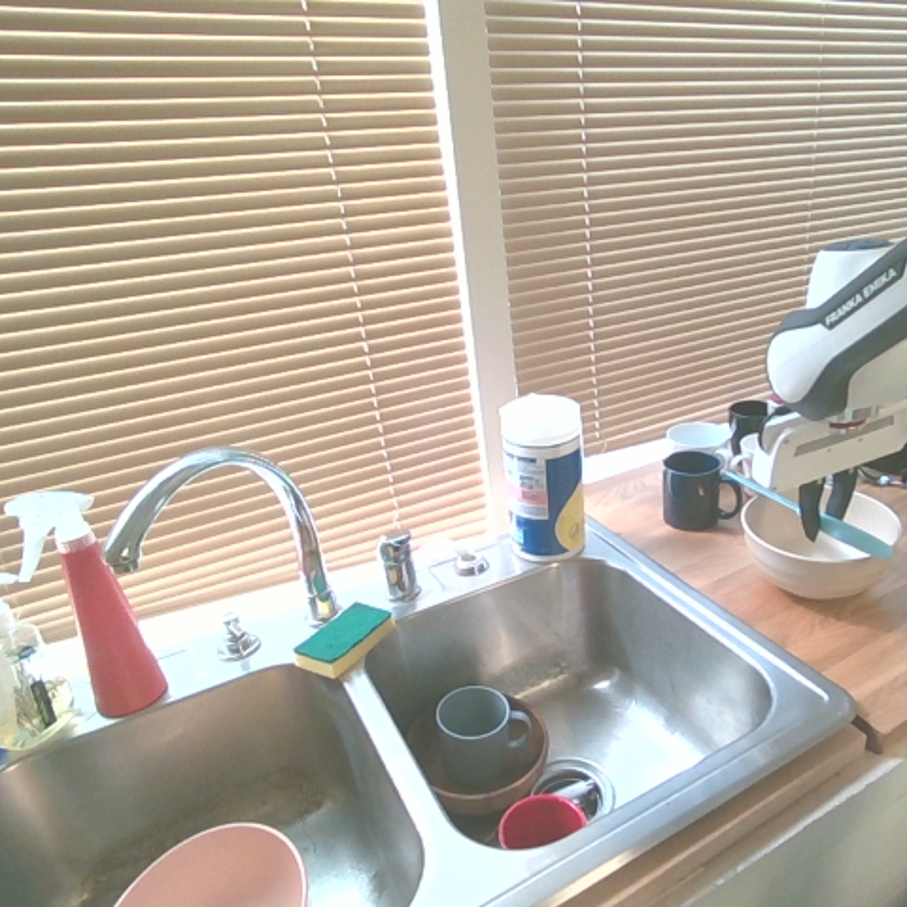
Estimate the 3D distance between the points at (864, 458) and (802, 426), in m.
0.11
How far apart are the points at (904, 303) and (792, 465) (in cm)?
29.4
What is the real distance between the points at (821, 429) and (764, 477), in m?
0.08
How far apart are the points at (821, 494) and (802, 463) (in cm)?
6.7
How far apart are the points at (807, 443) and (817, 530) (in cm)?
13.1
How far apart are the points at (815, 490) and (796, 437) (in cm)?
9.2
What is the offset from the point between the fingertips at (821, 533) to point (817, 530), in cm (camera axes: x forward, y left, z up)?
-2.4, 1.3, 0.7
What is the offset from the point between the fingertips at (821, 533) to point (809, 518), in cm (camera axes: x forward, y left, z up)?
-2.9, 2.3, 2.1
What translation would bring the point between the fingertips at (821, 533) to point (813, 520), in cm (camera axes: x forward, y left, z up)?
-3.4, 2.0, 1.9
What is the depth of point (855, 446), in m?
0.83
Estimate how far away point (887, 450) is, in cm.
85.0
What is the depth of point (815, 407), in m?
0.64
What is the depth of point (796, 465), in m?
0.80
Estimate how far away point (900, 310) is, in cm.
53.3
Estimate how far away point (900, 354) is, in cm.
63.6
